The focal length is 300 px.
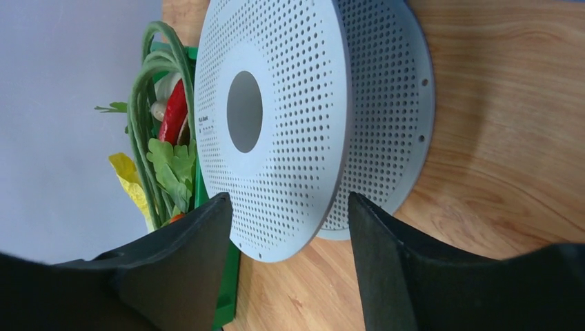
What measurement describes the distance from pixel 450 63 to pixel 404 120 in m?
0.037

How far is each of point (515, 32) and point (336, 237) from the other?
0.531 feet

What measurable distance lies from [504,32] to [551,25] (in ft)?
0.052

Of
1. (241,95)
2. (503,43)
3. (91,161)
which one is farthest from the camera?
(91,161)

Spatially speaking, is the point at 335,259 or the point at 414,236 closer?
the point at 414,236

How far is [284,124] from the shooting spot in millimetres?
158

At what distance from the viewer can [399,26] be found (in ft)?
0.550

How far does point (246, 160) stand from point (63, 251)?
86.8 centimetres

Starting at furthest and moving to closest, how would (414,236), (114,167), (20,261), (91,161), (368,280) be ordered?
(91,161) → (114,167) → (368,280) → (414,236) → (20,261)

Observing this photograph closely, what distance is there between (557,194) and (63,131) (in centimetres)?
84.4

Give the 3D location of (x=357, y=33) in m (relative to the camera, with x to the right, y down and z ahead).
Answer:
(0.044, -0.085, 0.191)

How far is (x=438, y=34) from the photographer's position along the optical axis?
153 millimetres

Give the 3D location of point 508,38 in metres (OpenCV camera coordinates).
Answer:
(0.096, -0.055, 0.128)

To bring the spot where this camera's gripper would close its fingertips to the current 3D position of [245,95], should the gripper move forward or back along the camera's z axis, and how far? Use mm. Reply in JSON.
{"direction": "forward", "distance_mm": 56}

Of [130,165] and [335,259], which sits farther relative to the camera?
[130,165]

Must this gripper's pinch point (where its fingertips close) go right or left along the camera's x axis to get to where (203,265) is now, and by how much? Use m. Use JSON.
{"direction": "left", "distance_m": 0.024}

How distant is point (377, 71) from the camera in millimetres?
183

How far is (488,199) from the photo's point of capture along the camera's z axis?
140mm

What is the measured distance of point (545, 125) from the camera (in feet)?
0.395

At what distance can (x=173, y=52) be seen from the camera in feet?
0.964

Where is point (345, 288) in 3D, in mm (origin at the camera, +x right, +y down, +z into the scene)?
(43, 96, 226)

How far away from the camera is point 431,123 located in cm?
15.8

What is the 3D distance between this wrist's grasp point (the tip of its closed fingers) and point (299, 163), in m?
0.021

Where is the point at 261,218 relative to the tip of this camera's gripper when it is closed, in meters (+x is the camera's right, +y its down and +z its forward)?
(-0.011, 0.017, 0.037)

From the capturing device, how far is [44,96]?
629 millimetres

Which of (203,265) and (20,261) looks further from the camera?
(203,265)

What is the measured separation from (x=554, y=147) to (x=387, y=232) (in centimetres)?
8.7
